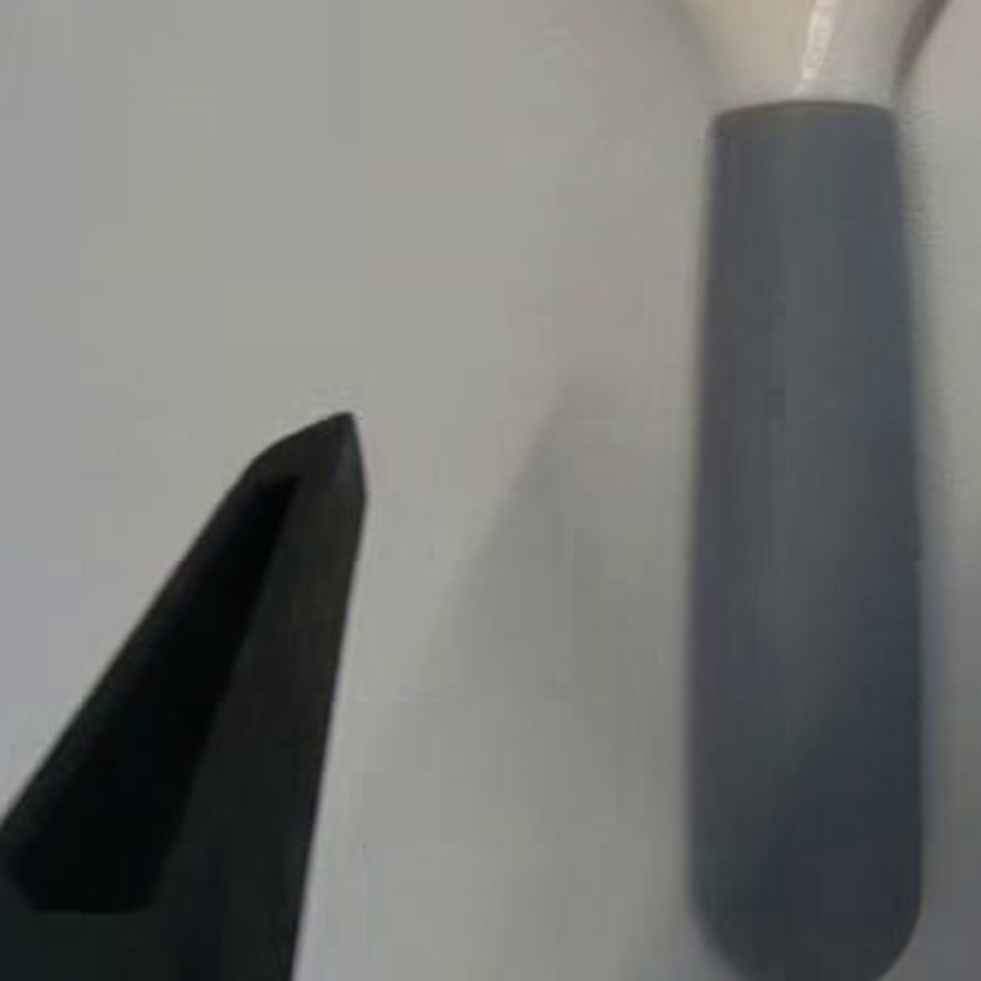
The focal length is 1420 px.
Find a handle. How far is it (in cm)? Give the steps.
Pixel: (806, 471)
Edge pixels: (692, 549), (917, 547)
Size in pixels = √((917 − 692)² + (549 − 547)²) = 225 px
Physical size ≈ 2.2 cm
Depth = focal length × physical size ÷ size in pixels = 1420 × 2.2 ÷ 225 = 13.9 cm
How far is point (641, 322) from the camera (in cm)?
15.6
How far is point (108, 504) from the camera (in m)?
0.190
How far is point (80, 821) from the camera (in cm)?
8.3
